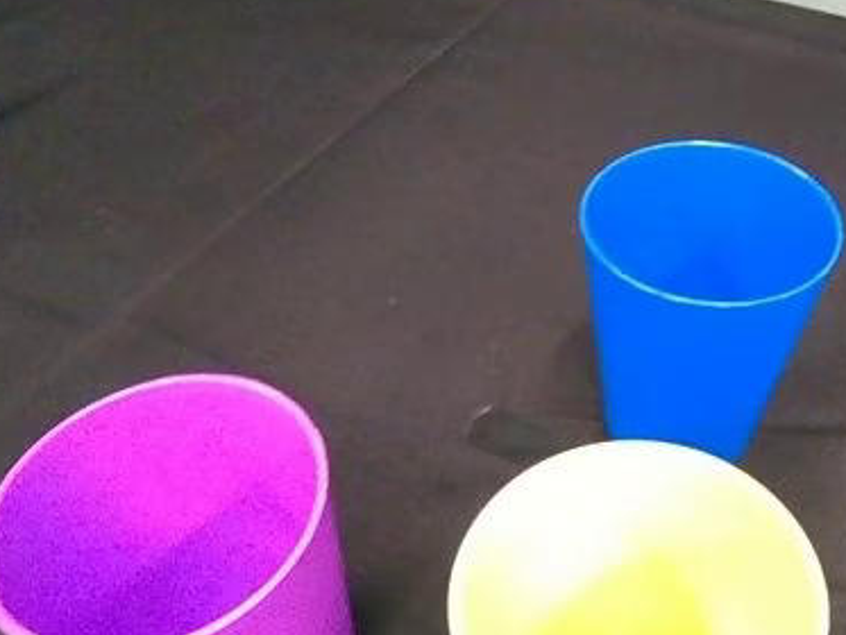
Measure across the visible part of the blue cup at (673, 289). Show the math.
Actual span ≈ 5.3 cm
Endpoints: (591, 274), (809, 316)
Span in the image = √((809 − 591)² + (316 − 274)²) = 222 px
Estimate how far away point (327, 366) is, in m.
0.301
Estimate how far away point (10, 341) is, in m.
0.312
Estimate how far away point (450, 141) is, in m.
0.387
